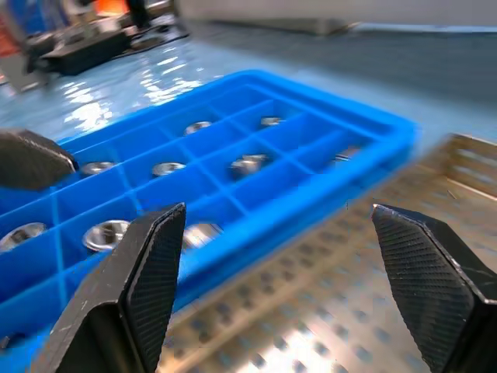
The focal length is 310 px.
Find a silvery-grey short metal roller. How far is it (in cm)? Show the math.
Position in the image: (33, 162)
Edges: (39, 135), (39, 189)
Span in pixels = 189 - 135 = 54 px
Actual span ~ 2.4 cm
Depth = focal length * actual span / span in pixels = 310 * 2.4 / 54 = 13.8 cm
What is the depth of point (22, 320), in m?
0.169
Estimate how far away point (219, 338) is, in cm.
16.3
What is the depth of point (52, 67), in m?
0.774
